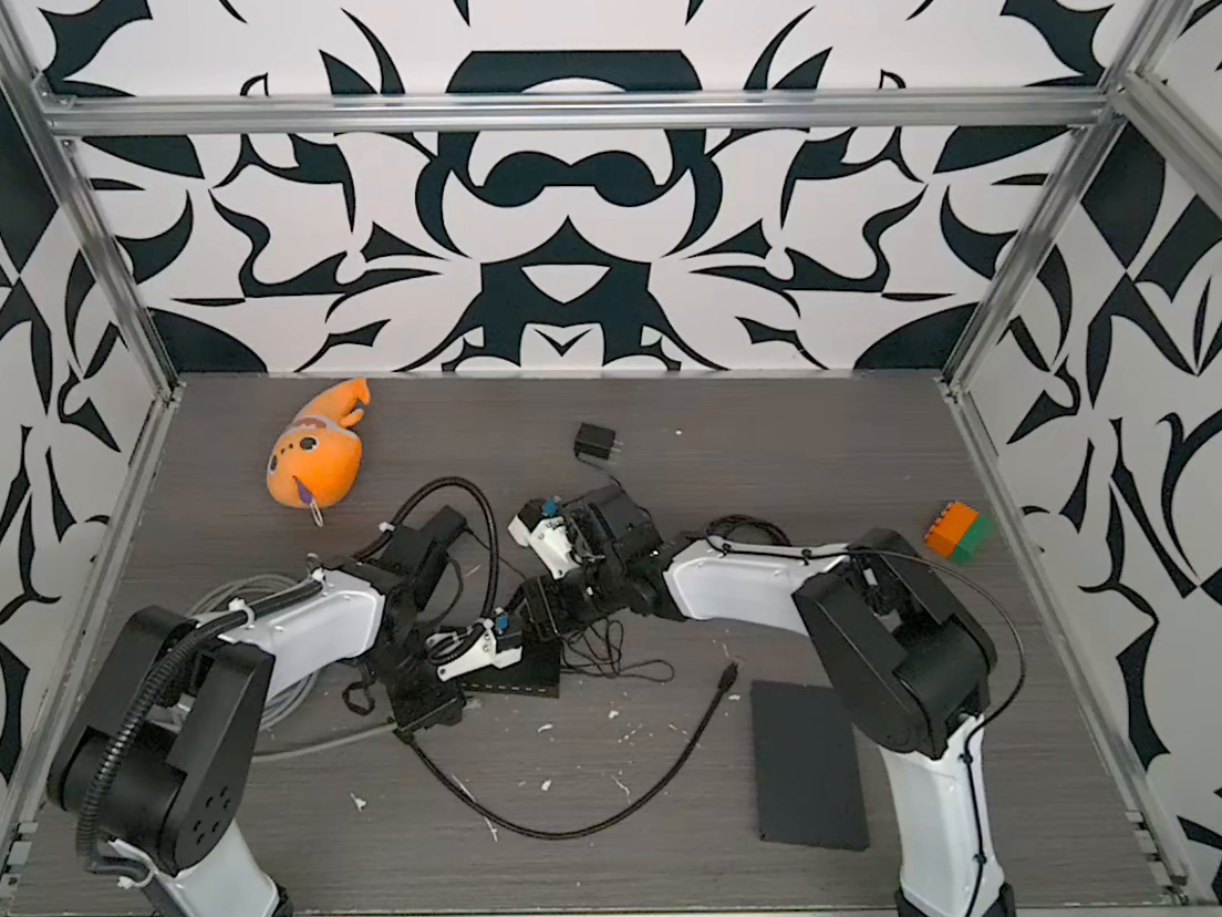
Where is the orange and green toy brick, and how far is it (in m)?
(960, 532), 1.042 m
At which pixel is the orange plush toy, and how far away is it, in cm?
(317, 462), 103.3 cm
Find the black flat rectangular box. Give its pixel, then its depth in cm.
(808, 784), 85.8 cm
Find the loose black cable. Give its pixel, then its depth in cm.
(584, 834), 83.4 cm
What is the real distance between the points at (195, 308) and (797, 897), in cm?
104.4
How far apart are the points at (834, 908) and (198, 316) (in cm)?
106.9
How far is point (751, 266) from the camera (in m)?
1.148
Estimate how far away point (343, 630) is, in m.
0.639
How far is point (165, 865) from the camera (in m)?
0.478
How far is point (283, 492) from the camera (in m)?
1.039
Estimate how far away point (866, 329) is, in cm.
123.7
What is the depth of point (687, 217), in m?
1.098
